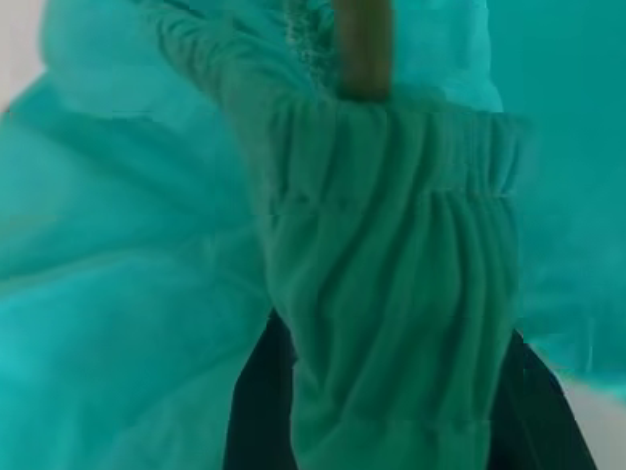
Question: I'd like the distance from the camera to the spot at pixel (308, 355). Answer in meters.
Answer: 0.058

Question: Does the camera see the spot at pixel (520, 376) from a shorter distance than the spot at pixel (227, 326)? Return a boolean.
Answer: true

Question: i need the depth for the spot at pixel (384, 133)
Answer in meters.
Answer: 0.056

Question: The spot at pixel (73, 162) or the spot at pixel (440, 259), farther from camera?
Answer: spot at pixel (73, 162)

